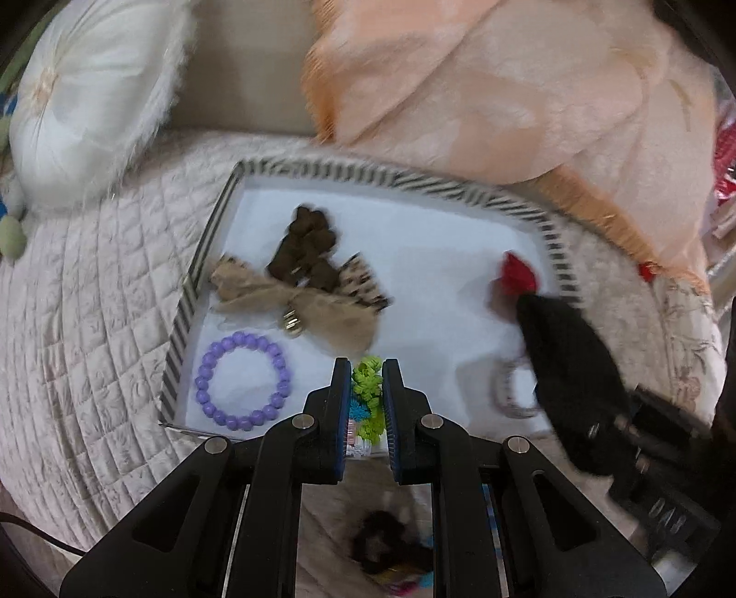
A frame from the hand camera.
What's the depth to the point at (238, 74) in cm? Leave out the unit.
25.6
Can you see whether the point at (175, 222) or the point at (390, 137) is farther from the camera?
point at (390, 137)
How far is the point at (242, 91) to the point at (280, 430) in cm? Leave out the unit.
40.5
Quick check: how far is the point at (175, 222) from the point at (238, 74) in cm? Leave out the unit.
22.5
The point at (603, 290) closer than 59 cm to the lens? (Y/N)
Y
